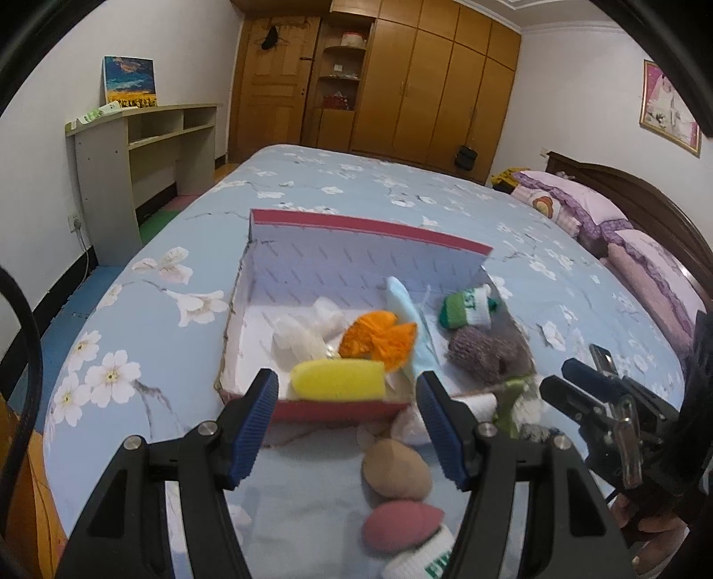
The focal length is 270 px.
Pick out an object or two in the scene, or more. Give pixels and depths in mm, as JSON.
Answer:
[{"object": "light blue cloth", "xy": [407, 307], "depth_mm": 233}, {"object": "blue floral cover", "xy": [155, 312], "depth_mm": 239}, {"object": "orange bow", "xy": [376, 341], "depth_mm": 206}, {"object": "pink roll", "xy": [401, 528], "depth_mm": 124}, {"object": "green-white sock roll", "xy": [468, 307], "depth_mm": 277}, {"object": "grey knit roll", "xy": [485, 356], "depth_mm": 221}]

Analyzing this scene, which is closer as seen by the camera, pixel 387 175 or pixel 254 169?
pixel 254 169

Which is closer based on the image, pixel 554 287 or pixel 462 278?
pixel 462 278

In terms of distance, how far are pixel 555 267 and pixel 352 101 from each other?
285.6 cm

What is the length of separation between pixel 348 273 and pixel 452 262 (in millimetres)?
126

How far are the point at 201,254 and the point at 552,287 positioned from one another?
0.678 meters

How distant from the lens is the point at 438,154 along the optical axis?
8.078ft

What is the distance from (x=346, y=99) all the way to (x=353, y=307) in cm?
303.8

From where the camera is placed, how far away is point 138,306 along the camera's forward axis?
240mm

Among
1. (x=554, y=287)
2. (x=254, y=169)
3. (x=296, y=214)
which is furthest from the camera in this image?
(x=254, y=169)

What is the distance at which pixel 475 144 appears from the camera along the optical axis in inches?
92.67

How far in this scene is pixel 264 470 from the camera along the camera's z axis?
0.162 meters

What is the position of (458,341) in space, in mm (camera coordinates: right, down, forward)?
(109, 36, 245)

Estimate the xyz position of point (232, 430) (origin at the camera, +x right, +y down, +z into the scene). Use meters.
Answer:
(-0.034, 0.039, 0.072)

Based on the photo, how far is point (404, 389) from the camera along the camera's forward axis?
0.667ft

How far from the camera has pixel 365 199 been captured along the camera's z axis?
621 mm

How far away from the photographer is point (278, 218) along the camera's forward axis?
24.7cm

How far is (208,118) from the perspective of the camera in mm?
1442
